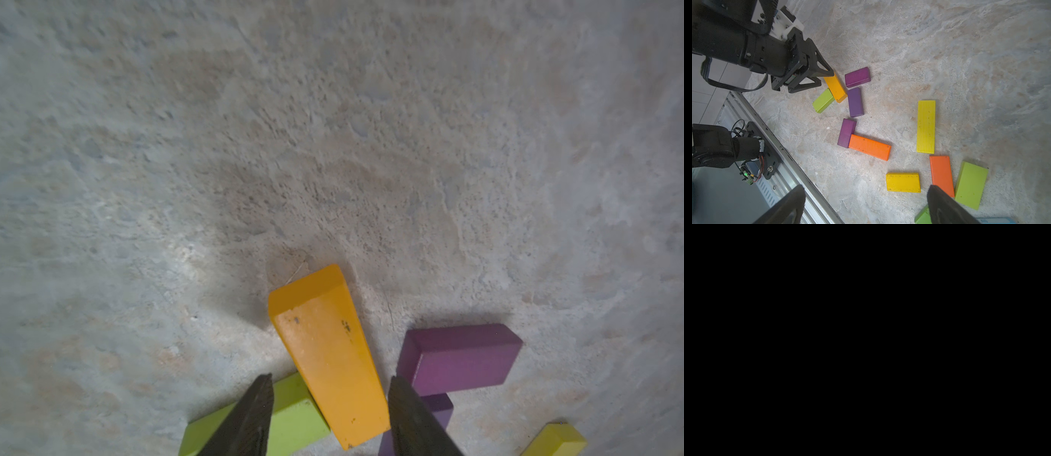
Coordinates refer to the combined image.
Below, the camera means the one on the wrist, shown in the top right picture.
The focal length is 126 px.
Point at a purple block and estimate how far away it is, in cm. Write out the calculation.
Position in the image: (846, 132)
Endpoints: (843, 146), (850, 120)
Apparent span = √((850 - 843)² + (146 - 120)²) = 27 px
Real span ≈ 6.0 cm
Depth = focal length × real span / apparent span = 126 × 6.0 / 27 = 28.0 cm
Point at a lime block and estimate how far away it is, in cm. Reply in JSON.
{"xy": [971, 184], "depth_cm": 19.7}
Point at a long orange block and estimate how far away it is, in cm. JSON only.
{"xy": [870, 147], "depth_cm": 26.5}
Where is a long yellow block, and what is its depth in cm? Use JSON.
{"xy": [926, 126], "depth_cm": 23.1}
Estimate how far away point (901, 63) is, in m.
0.278
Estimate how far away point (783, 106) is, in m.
0.402
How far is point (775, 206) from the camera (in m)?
0.071
